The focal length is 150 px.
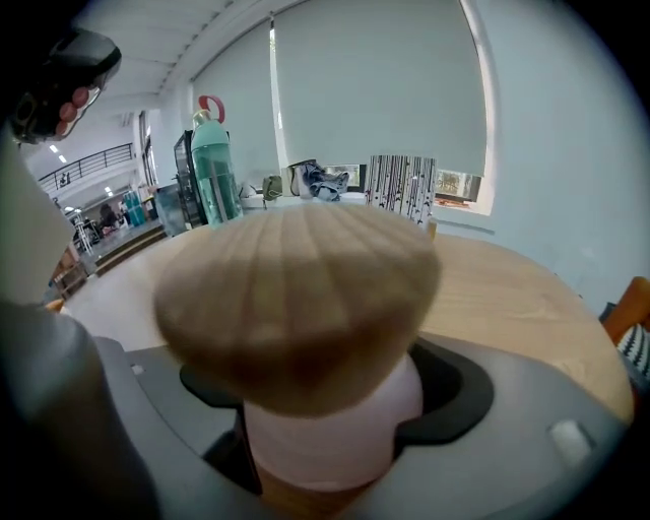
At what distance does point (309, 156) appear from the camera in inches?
49.39

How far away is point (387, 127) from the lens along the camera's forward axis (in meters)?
0.87

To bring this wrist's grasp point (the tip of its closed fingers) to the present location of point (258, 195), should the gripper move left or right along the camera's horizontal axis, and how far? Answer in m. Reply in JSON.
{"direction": "left", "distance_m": 0.757}

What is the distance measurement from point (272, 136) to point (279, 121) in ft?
0.55

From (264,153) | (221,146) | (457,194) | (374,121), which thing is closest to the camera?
(221,146)

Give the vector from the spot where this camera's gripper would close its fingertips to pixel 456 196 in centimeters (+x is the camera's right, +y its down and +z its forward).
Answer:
(105.2, -53.3, 86.5)

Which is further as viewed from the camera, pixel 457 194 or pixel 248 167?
pixel 248 167

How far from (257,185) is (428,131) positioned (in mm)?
1746

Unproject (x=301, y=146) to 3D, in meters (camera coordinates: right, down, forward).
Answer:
(-0.239, -1.011, 1.230)

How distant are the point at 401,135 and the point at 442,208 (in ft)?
1.93

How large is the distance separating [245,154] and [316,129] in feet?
3.14

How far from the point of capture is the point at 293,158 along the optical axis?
133.3cm

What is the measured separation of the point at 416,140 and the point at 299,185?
0.93 m

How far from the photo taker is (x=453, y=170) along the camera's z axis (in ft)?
2.62

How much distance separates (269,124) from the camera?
1205 millimetres

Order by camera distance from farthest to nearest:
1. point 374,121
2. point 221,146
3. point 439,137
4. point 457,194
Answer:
point 457,194 → point 374,121 → point 439,137 → point 221,146

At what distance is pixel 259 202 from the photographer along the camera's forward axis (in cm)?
144.6

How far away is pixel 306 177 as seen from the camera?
105.7cm

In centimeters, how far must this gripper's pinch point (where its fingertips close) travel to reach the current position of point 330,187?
105.4

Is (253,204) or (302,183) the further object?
(253,204)

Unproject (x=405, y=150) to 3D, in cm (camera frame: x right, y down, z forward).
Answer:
(56.2, -75.2, 89.6)

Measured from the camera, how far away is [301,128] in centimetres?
113.3

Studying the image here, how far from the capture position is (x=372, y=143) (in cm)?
97.5

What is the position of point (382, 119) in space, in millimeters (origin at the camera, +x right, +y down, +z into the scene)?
(399, -986, 849)

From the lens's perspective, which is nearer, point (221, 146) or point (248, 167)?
point (221, 146)

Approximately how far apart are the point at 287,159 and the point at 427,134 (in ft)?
4.05
